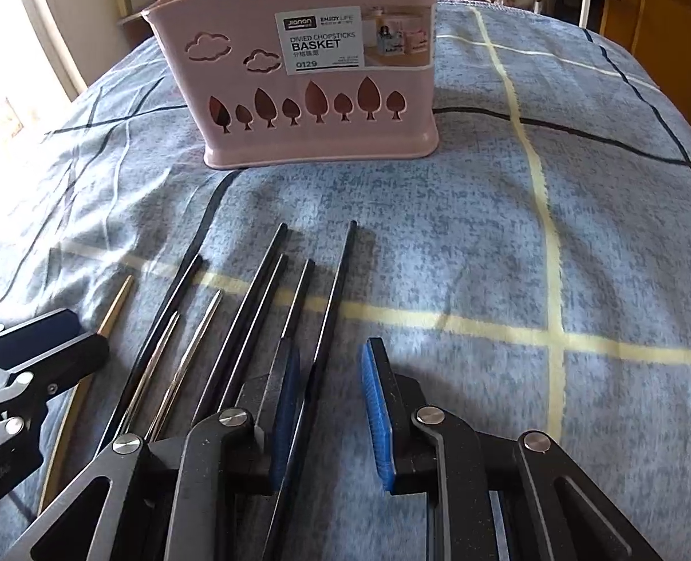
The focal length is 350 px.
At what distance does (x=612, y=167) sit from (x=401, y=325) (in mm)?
174

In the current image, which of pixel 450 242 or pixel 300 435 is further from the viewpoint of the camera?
pixel 450 242

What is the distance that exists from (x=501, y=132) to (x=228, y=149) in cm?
16.9

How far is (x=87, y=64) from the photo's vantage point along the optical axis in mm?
899

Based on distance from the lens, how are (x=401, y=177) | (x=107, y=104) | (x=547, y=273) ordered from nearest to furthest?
(x=547, y=273) < (x=401, y=177) < (x=107, y=104)

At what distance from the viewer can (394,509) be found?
0.10 m

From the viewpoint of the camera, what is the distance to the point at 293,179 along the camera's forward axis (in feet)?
0.60

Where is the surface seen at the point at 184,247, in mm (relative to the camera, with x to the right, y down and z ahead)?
(-82, -16, 167)

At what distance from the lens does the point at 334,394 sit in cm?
12.2

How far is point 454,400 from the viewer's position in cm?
11.5

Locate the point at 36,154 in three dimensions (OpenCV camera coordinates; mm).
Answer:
(-362, -143, 274)

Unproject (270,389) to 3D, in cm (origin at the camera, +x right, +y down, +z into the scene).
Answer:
(-2.0, 3.0, 9.2)

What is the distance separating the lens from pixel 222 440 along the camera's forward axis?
70 mm

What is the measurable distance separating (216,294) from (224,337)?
0.02m

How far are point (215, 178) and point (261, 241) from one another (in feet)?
0.20

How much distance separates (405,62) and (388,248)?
90 mm

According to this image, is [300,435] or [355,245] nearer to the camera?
[300,435]

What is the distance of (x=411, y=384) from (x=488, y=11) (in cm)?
47.2

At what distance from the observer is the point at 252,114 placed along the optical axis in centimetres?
17.4

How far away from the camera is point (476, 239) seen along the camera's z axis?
5.87 inches

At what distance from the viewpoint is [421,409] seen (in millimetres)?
84

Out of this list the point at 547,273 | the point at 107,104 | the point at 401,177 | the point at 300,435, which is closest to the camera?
the point at 300,435
